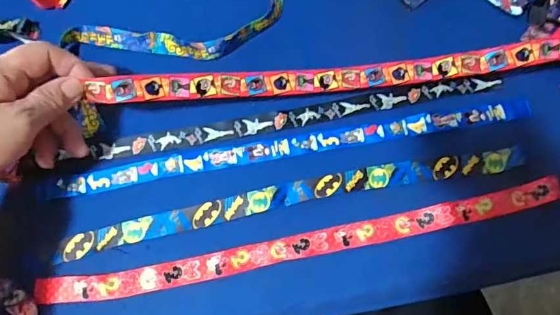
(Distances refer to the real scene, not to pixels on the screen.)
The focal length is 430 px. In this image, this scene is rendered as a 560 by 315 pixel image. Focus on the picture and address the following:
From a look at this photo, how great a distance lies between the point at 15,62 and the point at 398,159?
311mm

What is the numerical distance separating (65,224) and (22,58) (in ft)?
0.459

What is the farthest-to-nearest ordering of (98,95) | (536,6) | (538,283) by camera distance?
1. (538,283)
2. (536,6)
3. (98,95)

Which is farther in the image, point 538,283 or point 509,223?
point 538,283

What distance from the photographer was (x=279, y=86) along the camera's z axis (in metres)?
0.381

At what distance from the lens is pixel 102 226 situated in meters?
0.368

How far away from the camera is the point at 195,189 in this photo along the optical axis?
14.80 inches

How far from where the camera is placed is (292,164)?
38.3cm

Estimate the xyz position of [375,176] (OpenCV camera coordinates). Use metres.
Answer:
(0.085, 0.017, 0.379)

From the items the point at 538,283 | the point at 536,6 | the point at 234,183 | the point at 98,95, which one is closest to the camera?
the point at 98,95

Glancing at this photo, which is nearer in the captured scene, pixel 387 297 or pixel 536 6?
pixel 387 297

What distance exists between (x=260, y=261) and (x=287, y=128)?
0.404ft

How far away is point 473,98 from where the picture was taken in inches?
15.98

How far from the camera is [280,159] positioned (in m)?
0.384

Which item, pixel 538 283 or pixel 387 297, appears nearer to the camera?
pixel 387 297

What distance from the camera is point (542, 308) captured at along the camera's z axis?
1.006m

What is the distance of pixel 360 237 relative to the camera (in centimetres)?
36.2

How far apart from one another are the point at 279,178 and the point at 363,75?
4.77 inches

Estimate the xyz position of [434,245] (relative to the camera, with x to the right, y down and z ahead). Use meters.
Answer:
(0.132, 0.075, 0.360)

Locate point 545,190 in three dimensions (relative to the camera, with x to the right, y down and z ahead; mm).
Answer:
(231, 29, 366)

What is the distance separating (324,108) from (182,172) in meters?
0.144

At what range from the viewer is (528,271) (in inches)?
14.18

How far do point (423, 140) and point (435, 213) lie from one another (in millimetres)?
68
